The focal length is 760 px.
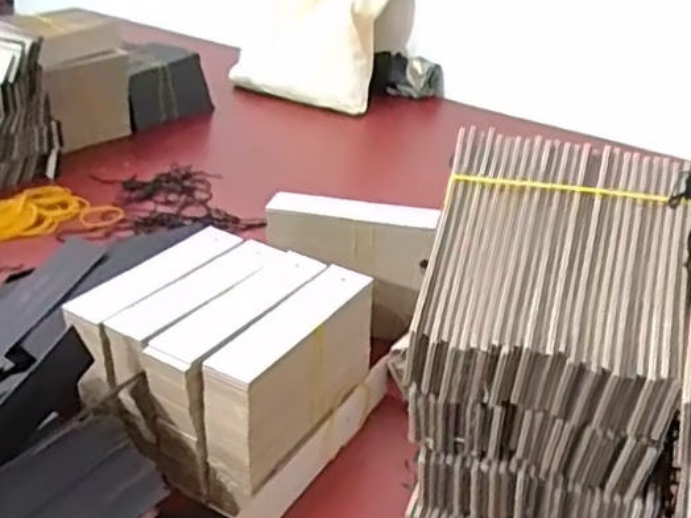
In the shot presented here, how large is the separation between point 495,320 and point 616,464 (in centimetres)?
7.2

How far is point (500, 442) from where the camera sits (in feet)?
0.953

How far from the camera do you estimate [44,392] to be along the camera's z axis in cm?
39.5

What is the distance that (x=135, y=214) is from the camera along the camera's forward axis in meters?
0.771

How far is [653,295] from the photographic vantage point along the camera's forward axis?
0.270 meters

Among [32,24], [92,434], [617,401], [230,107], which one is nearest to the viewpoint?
[617,401]

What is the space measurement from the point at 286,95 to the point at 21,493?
809 millimetres

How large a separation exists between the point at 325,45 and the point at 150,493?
2.570ft

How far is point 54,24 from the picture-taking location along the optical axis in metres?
0.887

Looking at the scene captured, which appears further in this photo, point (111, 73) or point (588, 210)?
point (111, 73)

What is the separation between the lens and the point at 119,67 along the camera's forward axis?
91.5 cm

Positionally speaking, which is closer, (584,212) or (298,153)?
(584,212)

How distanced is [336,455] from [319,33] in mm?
728

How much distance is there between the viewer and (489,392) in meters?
0.275

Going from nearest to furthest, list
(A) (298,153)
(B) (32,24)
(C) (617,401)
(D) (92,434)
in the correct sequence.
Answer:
(C) (617,401), (D) (92,434), (B) (32,24), (A) (298,153)

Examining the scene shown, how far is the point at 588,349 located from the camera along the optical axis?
0.828 feet

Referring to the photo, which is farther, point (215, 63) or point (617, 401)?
point (215, 63)

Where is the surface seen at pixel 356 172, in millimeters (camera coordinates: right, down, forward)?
(14, -108, 952)

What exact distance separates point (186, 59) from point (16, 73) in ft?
0.896

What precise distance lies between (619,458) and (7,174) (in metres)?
0.739

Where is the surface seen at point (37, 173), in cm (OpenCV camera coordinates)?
(-33.8, -9.4, 84.3)

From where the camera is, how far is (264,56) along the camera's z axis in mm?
1107

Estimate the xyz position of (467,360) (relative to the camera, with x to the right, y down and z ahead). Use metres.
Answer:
(0.043, 0.036, 0.265)
